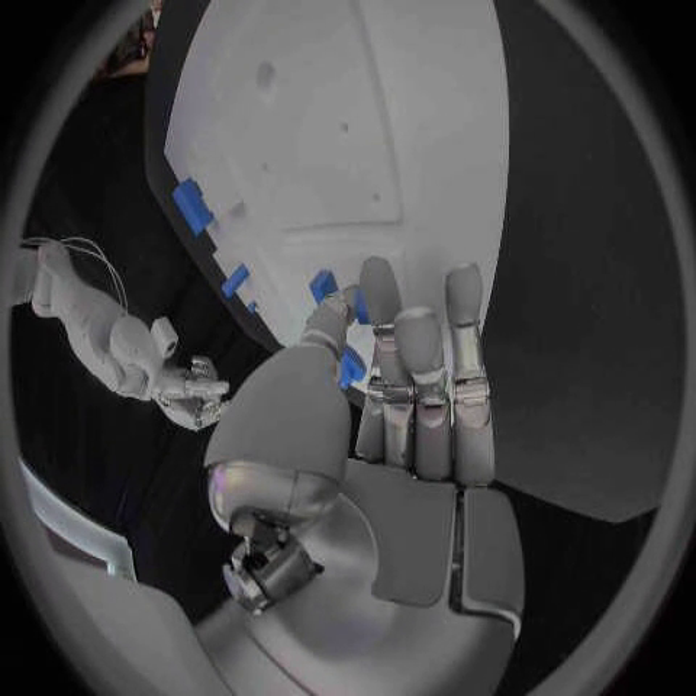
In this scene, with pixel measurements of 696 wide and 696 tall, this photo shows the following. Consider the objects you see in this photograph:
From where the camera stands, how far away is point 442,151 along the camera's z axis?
0.065m

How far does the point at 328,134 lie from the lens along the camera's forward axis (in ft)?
0.261

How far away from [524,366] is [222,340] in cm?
141.9

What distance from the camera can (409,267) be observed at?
11.7 cm

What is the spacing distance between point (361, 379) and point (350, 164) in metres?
0.182

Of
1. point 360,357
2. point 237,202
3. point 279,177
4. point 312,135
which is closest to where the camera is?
point 312,135

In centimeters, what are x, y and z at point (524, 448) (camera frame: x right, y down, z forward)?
(19.6, 9.1, 16.5)

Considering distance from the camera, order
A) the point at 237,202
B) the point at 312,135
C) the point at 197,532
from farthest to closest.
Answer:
the point at 197,532 → the point at 237,202 → the point at 312,135

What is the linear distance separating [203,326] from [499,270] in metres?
1.319

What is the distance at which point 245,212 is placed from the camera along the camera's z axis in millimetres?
166

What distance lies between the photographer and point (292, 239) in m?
0.157

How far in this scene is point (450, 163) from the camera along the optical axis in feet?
0.219

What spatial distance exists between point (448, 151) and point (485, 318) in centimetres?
8.7

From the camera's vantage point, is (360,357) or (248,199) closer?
(248,199)

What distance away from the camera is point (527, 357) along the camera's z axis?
10.6 centimetres

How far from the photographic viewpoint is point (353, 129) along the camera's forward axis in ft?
0.240

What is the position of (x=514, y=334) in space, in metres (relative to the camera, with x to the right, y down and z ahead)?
(0.106, -0.008, 0.105)

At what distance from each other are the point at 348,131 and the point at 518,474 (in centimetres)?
36.1

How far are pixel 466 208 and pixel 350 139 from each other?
6.2cm

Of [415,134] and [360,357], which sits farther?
[360,357]

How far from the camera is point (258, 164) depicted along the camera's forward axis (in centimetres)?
11.4

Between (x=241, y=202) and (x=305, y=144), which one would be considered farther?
(x=241, y=202)

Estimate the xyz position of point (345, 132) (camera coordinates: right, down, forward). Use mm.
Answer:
(-3, -85, 76)
